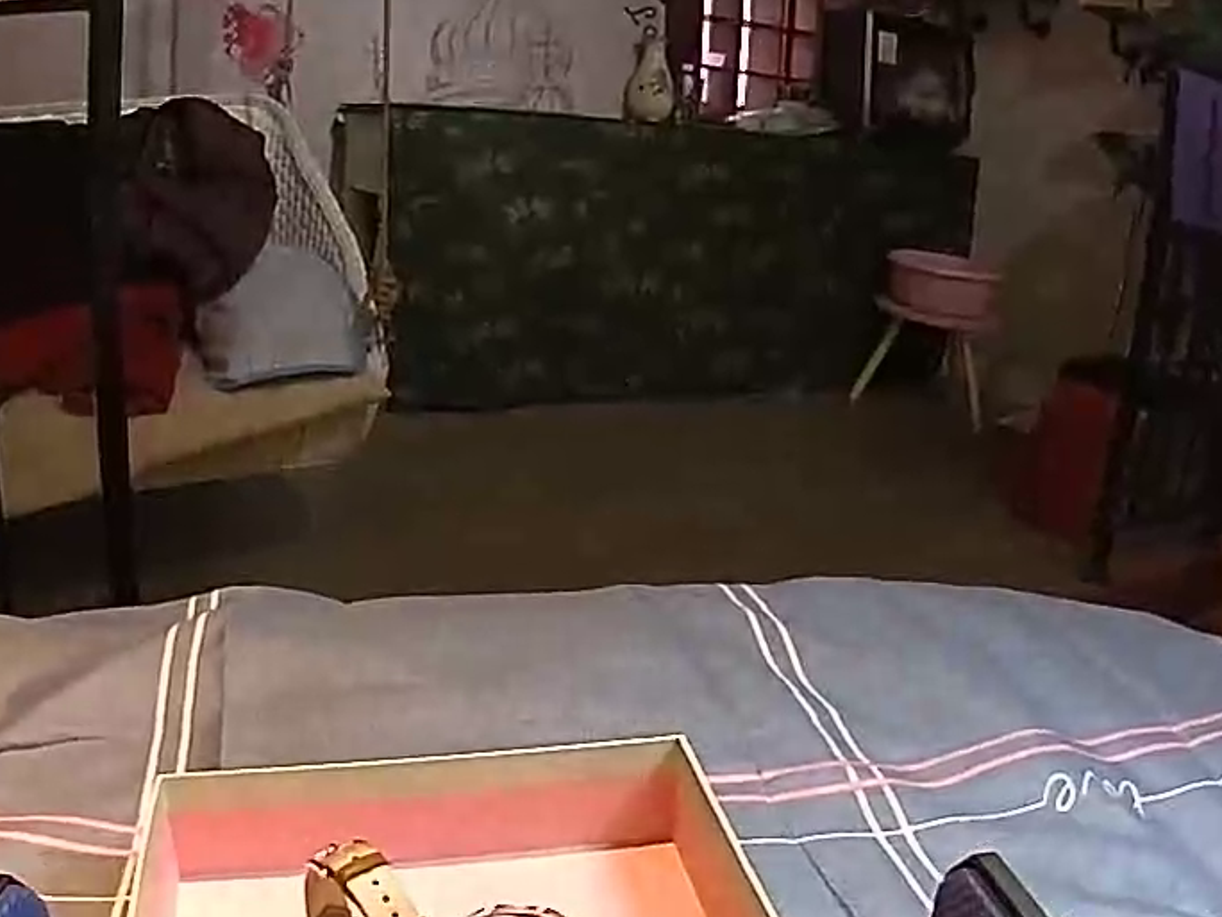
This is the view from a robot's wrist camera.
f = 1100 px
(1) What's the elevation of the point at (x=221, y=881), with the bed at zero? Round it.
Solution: 0 centimetres
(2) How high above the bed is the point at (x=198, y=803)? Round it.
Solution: 3 centimetres
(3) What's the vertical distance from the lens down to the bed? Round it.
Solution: 27 centimetres
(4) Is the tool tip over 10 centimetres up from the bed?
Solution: Yes
